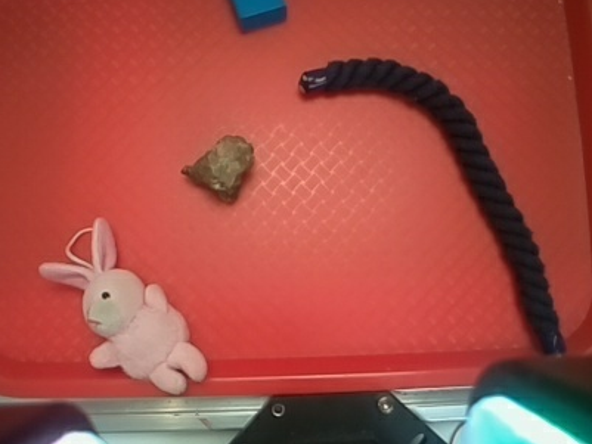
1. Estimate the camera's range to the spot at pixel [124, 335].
255 millimetres
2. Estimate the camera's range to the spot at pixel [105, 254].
276 millimetres
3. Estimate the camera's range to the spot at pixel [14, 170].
289 millimetres
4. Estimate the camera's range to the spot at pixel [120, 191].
289 millimetres
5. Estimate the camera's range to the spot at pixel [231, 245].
287 millimetres
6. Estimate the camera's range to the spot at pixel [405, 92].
297 millimetres
